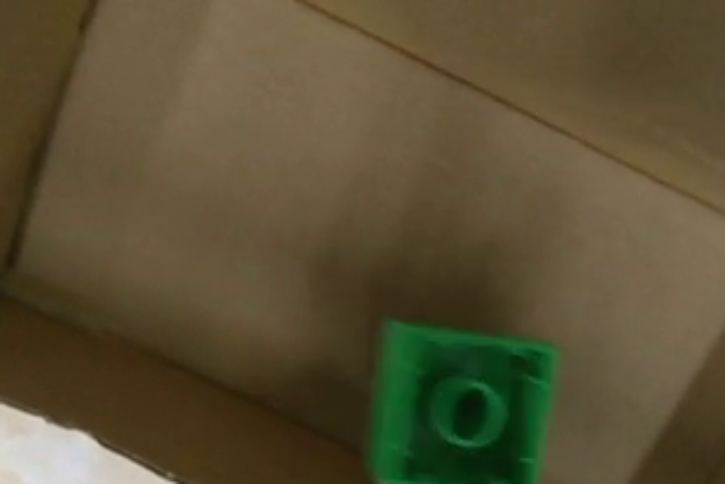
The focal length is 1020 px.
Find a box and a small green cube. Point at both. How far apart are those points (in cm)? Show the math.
Box: at (637, 87), depth ≈ 15.5 cm
Small green cube: at (464, 384), depth ≈ 20.0 cm
Difference in the image plane ≈ 5.1 cm
Depth difference = 20.0 - 15.5 = 4.5 cm
Distance = √(difference in the image plane² + depth difference²) = √(5.1² + 4.5²) = 6.8 cm
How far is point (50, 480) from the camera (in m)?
0.254
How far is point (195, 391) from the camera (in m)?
0.232
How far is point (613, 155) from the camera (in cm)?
21.3
